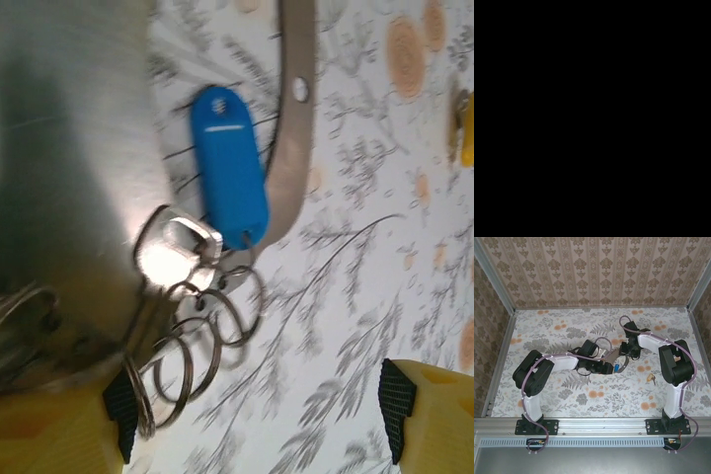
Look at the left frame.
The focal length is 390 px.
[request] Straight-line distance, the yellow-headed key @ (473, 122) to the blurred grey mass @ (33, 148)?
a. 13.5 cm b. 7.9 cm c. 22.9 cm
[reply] c. 22.9 cm
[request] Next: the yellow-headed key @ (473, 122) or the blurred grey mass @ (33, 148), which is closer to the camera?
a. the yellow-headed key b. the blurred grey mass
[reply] b. the blurred grey mass
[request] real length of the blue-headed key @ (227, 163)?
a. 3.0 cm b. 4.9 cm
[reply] b. 4.9 cm
